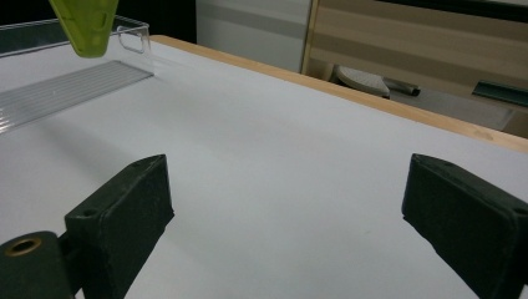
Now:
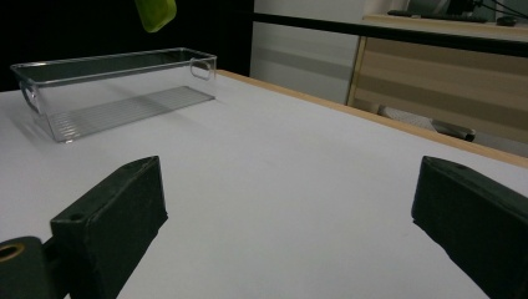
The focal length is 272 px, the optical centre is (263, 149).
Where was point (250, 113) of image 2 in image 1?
[197, 92]
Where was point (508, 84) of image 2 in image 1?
[451, 41]
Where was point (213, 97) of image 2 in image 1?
[151, 74]
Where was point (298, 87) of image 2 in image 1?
[251, 48]
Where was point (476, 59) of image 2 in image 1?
[424, 15]
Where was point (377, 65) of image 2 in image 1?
[331, 22]
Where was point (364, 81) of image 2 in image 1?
[318, 39]
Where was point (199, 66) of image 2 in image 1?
[131, 35]
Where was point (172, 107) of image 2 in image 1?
[101, 90]
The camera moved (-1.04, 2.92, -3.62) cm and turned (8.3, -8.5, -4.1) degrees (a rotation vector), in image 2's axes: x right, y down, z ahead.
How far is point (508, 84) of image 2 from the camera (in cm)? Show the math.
Match in image 1: (451, 41)
Lens distortion: small
Without the rotation = (451, 41) rotated by (-8.3, 8.5, 4.1) degrees = (514, 90)
Shift in x = 514 - 508 = 6 px, too small to triangulate
Estimated depth: about 109.1 cm
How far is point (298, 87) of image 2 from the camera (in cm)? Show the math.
Match in image 1: (251, 48)
Lens distortion: small
Without the rotation = (251, 48) rotated by (-8.3, 8.5, 4.1) degrees = (297, 91)
Shift in y = 91 - 87 = 4 px, too small to triangulate
Estimated depth: about 171.1 cm
